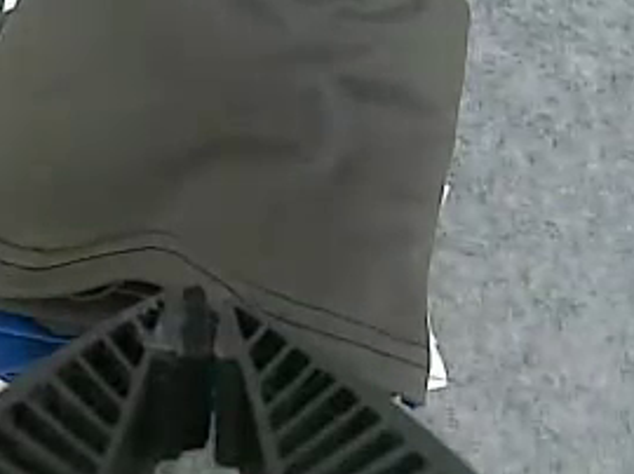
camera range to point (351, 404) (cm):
11.5
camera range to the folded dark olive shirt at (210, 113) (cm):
34.1
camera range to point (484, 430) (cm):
40.4
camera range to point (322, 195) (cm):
34.1
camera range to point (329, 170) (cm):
34.6
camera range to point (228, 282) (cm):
30.2
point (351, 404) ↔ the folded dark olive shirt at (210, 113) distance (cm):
23.7
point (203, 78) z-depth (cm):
34.4
